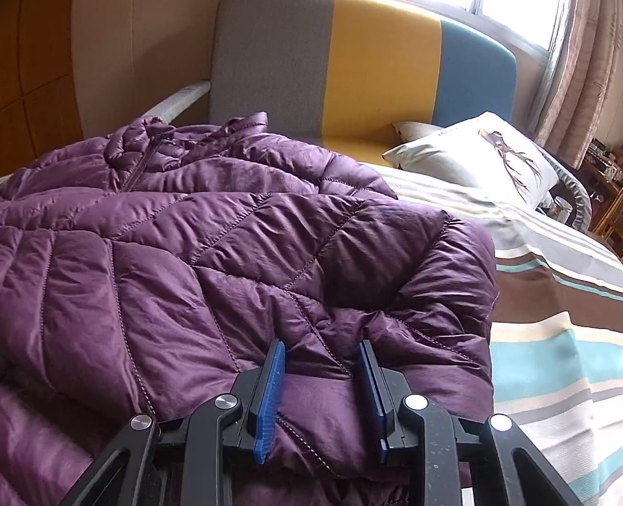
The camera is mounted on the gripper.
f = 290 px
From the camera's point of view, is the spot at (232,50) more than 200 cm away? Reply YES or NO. NO.
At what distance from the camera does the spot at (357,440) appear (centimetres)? About 7.9 cm.
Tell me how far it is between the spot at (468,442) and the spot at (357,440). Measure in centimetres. About 3.7 cm.
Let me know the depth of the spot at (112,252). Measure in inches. About 4.7 in.
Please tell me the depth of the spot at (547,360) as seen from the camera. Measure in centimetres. About 13.5 cm.
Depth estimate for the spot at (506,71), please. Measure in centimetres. About 74.4 cm.
